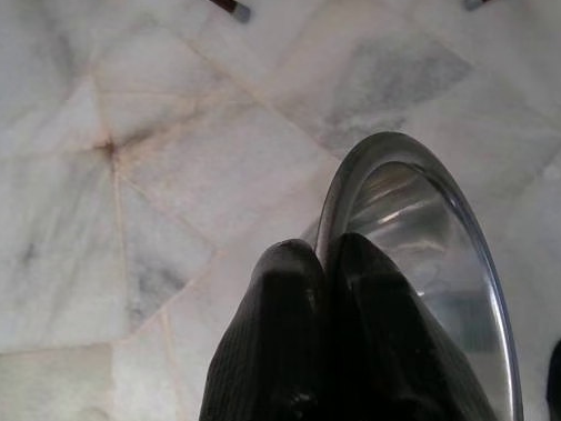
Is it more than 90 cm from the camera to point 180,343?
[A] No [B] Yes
[A] No
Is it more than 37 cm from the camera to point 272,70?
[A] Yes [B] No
[A] Yes
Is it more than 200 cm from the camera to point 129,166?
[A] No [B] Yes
[A] No
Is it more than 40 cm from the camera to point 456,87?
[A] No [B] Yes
[B] Yes
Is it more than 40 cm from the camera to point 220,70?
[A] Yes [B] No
[A] Yes
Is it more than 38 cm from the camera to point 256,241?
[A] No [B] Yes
[B] Yes
